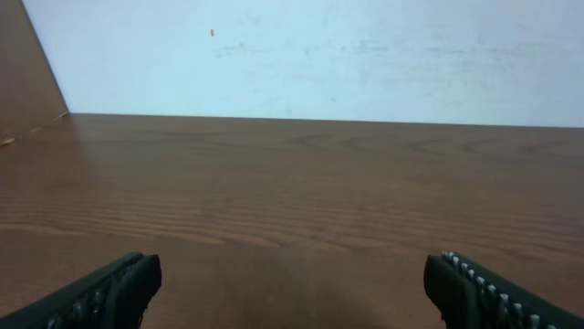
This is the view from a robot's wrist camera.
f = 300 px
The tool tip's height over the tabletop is 16.6 cm.
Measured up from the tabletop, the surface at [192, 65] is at 10.6 cm.
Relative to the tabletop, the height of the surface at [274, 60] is 11.7 cm.
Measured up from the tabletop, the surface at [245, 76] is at 8.5 cm.
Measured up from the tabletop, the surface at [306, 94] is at 5.1 cm.
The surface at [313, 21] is 18.5 cm above the tabletop.
